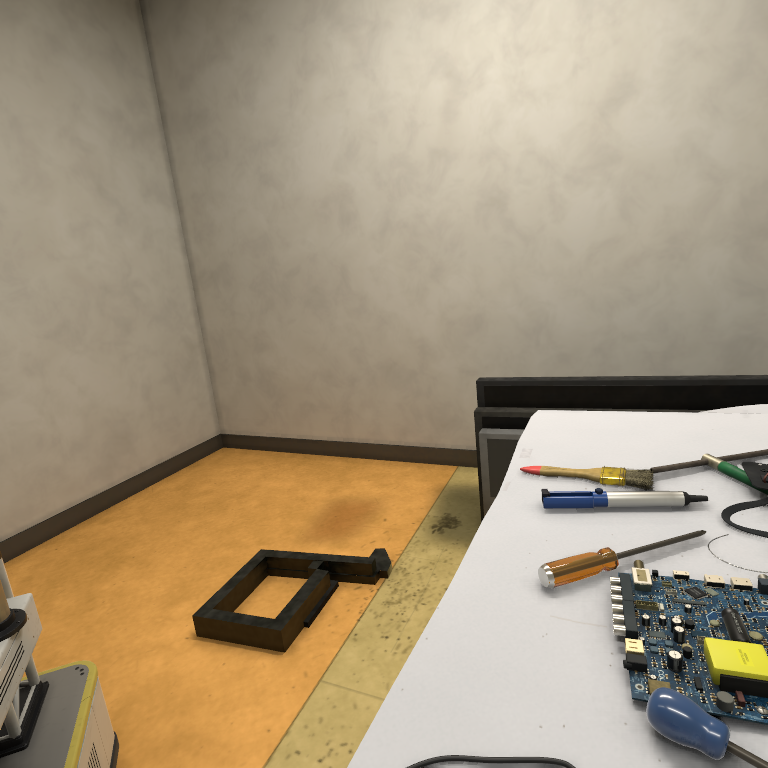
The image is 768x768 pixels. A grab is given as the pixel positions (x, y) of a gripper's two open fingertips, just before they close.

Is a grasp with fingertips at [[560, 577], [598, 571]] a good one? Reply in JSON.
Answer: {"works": false, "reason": "too_narrow"}

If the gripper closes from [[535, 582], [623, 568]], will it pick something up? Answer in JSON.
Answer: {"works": true}

